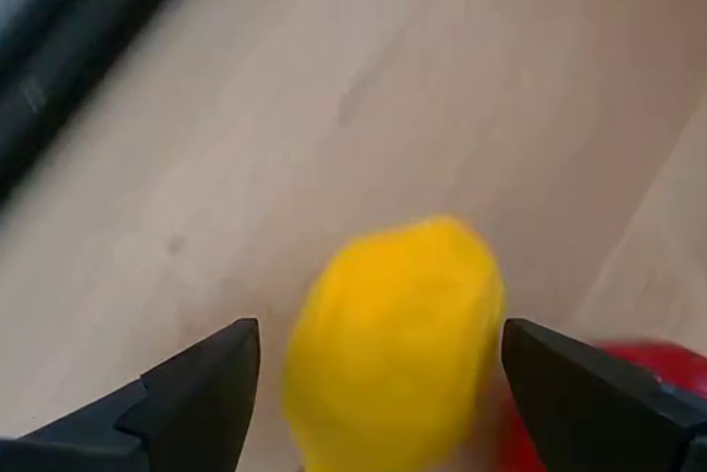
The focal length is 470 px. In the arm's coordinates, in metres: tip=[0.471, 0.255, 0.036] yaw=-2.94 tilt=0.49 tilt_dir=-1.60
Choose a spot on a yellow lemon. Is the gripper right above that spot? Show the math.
Yellow lemon: pixel (392, 343)
Where the gripper would land: (384, 348)
Gap right in the image: about -0.002 m
Gap up in the image: about 0.001 m
Image right, in the arm's axes = (cos(yaw), sin(yaw)) = (cos(-2.94), sin(-2.94)) = (-0.980, -0.200)
Image up, in the arm's axes = (-sin(yaw), cos(yaw)) = (0.200, -0.980)
Move = gap right * image right + gap up * image up = -0.002 * (-0.980, -0.200) + 0.001 * (0.200, -0.980) = (0.002, -0.001) m
Goal = tip + move = (0.471, 0.255) + (0.002, -0.001) = (0.473, 0.254) m
Length of the move = sqrt(0.002^2 + (-0.001)^2) = 0.002 m
Lined up (within 0.02 m)? 0.002 < 0.02, so yes
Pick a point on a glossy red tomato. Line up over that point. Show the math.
Glossy red tomato: pixel (680, 365)
Where the gripper would land: (384, 348)
Gap right in the image: about 0.075 m
Gap up in the image: about -0.005 m
Image right, in the arm's axes = (cos(yaw), sin(yaw)) = (cos(-2.94), sin(-2.94)) = (-0.980, -0.200)
Image up, in the arm's axes = (-sin(yaw), cos(yaw)) = (0.200, -0.980)
Move = gap right * image right + gap up * image up = 0.075 * (-0.980, -0.200) + (-0.005) * (0.200, -0.980) = (-0.074, -0.010) m
Goal = tip + move = (0.471, 0.255) + (-0.074, -0.010) = (0.397, 0.245) m
Length of the move = sqrt((-0.074)^2 + (-0.010)^2) = 0.075 m
Lined up before moving (within 0.02 m)? 0.075 >= 0.02, so no
